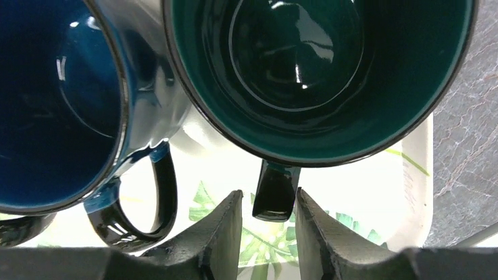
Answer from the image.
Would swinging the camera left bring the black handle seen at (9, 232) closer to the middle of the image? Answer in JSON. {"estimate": "yes"}
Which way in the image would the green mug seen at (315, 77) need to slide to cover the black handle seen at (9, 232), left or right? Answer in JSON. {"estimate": "left"}
